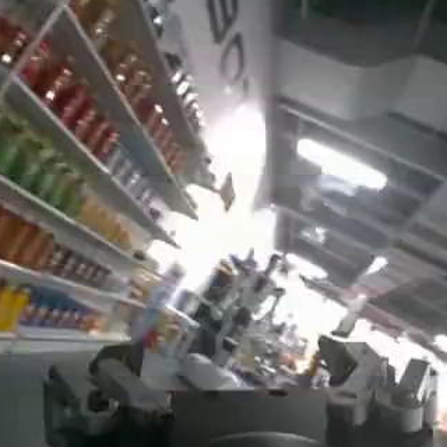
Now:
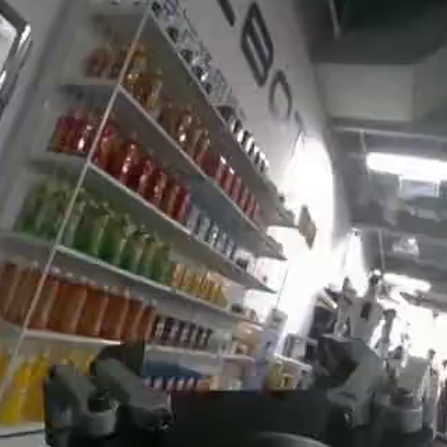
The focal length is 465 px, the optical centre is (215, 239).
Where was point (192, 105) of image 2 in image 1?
[139, 45]
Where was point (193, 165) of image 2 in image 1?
[126, 106]
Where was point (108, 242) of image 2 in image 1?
[19, 161]
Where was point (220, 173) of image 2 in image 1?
[152, 121]
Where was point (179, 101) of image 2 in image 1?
[126, 37]
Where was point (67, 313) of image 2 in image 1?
out of view
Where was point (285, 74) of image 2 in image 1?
[243, 38]
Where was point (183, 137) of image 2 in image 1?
[122, 75]
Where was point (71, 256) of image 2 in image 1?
out of view
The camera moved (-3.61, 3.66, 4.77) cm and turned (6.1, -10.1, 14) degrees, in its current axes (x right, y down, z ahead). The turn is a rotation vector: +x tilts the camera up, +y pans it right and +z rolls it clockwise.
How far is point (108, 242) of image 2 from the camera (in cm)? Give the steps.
Same point in image 1: (19, 161)
Lens distortion: small
Corrected for the turn = (19, 161) rotated by (-6.1, 10.1, -14) degrees = (104, 251)
Shift in y = 251 − 242 = 9 px, too small to triangulate
Estimated depth ≈ 197.1 cm
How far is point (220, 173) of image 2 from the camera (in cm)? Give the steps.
Same point in image 1: (152, 121)
Lens distortion: small
Corrected for the turn = (152, 121) rotated by (-6.1, 10.1, -14) degrees = (214, 181)
Shift in y = 181 − 173 = 8 px, too small to triangulate
Estimated depth ≈ 264.9 cm
